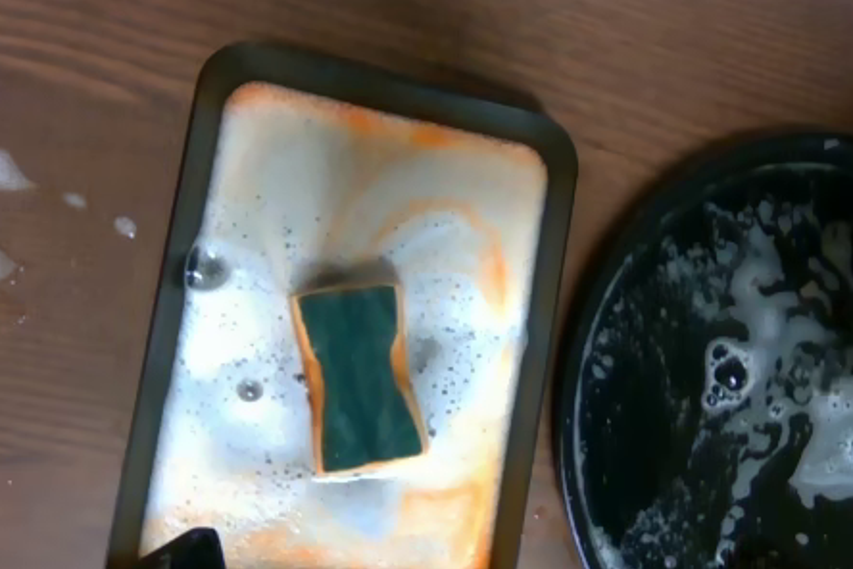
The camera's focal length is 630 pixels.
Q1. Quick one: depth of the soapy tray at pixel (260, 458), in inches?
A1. About 12 in.

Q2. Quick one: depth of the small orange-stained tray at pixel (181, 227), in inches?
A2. About 12 in.

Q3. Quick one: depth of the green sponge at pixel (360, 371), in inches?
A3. About 12 in.

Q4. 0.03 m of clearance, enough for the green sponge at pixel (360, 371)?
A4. No.

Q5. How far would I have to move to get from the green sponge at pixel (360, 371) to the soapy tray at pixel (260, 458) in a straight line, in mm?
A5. About 69 mm.

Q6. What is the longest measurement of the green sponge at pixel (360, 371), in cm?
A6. About 9 cm.

